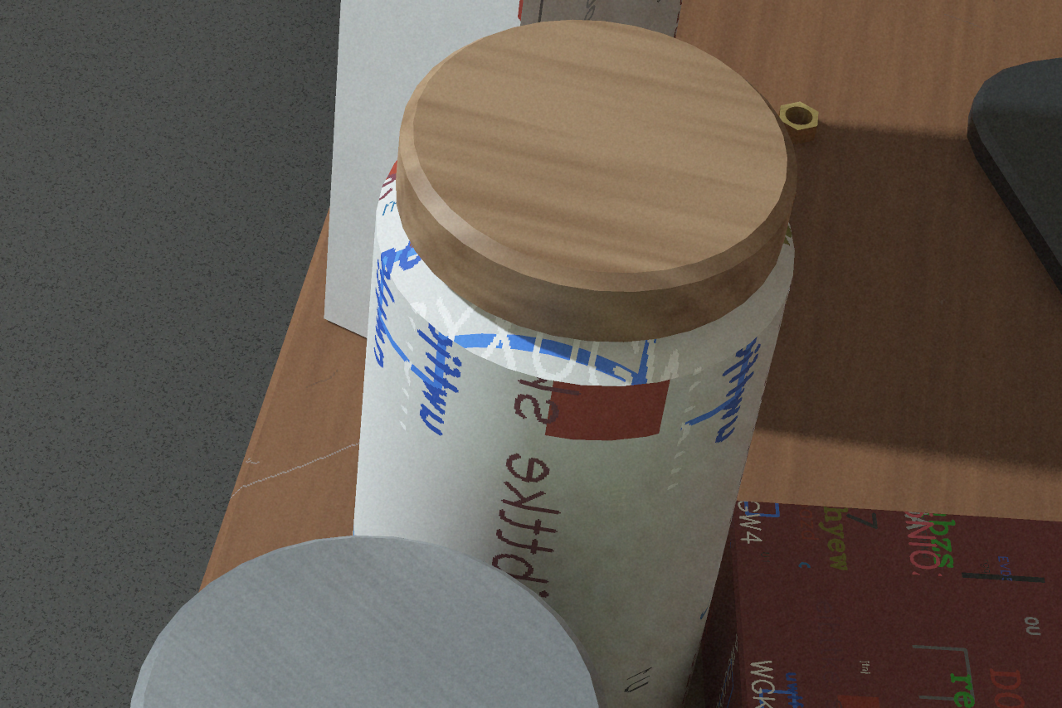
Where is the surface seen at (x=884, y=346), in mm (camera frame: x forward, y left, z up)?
(557, -82, 2)

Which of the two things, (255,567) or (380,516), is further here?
(380,516)

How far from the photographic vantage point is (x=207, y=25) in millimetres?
1568

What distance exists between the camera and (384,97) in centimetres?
49.0

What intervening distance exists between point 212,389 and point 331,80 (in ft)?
0.91

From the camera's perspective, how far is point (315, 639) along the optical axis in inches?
14.37

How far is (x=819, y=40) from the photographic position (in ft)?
2.08

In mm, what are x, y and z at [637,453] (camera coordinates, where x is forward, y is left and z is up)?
(385, -17, -16)

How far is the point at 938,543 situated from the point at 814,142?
0.16 metres

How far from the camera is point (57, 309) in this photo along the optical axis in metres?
1.38

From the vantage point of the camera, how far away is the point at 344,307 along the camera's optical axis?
1.767 ft

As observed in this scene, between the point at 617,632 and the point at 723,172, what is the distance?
9.0 centimetres

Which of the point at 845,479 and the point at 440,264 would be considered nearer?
the point at 440,264

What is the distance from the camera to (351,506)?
0.51m

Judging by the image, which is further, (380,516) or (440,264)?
(380,516)

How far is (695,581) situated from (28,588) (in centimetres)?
87.1

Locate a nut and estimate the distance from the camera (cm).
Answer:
(801, 117), 60.7 cm

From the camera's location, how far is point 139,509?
4.227ft
